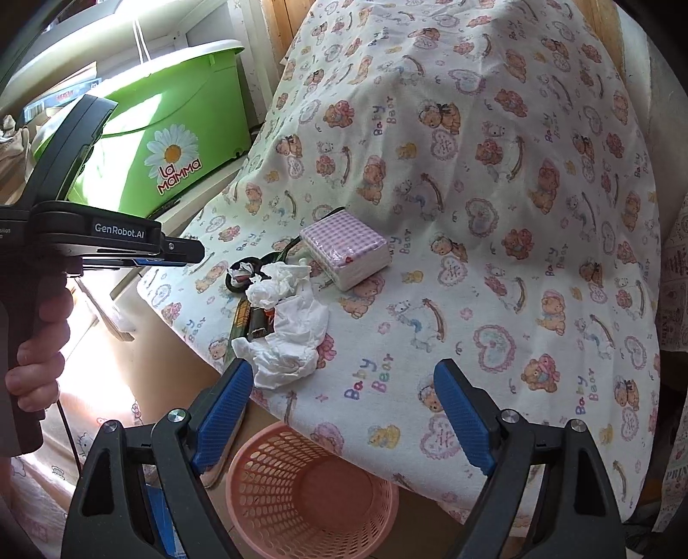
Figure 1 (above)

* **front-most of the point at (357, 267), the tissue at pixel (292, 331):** the tissue at pixel (292, 331)
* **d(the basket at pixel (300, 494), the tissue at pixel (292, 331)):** 480 millimeters
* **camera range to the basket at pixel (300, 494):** 429 millimeters
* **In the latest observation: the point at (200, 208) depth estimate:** 405 millimeters
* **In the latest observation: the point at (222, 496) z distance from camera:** 425 millimeters
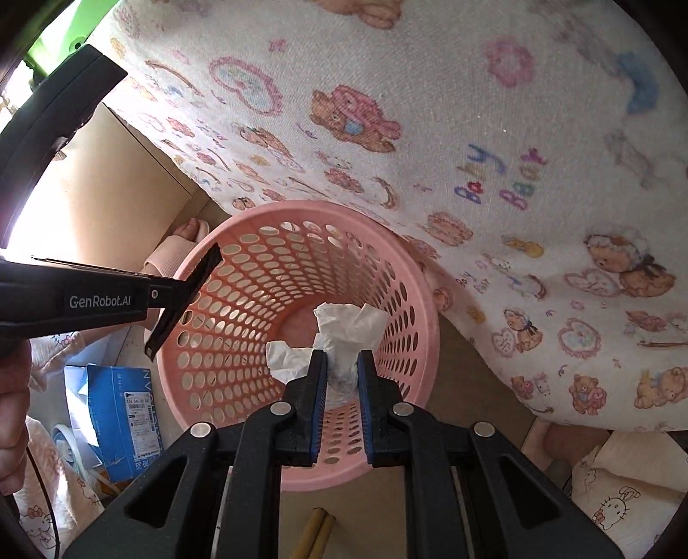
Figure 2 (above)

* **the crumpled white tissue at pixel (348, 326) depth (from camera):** 141 millimeters
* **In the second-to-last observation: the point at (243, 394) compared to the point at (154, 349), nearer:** the point at (243, 394)
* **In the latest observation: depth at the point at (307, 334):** 408 millimeters
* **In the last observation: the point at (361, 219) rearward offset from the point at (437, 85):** 165 millimeters
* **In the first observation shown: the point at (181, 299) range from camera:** 246 millimeters
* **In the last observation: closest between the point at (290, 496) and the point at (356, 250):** the point at (356, 250)
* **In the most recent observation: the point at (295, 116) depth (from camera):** 83 millimeters
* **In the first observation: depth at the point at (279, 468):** 396 millimeters
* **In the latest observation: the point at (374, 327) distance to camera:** 142 millimeters
